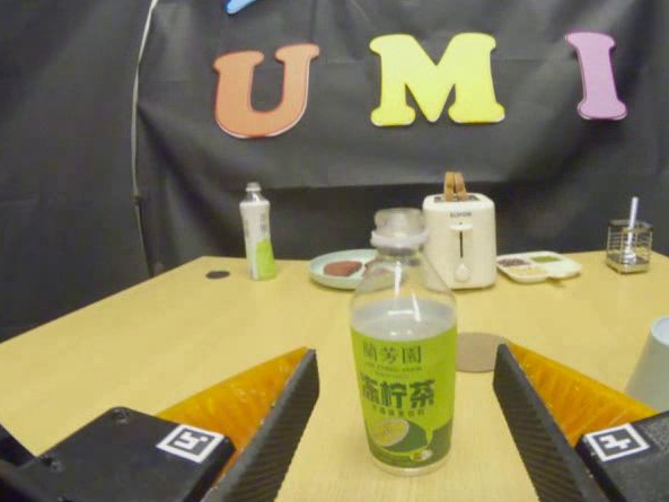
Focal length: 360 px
Determine the distance from the counter at pixel (129, 348) to the point at (650, 216). Tell me briefly. Best guess: 112.3 centimetres.
What distance is the counter at pixel (129, 348) from the camera at? Tell me briefly. Looks like 38.5 centimetres.
Quick one: the point at (632, 46) or the point at (493, 439), which is farther out from the camera? Tell me briefly. I'd go with the point at (632, 46).
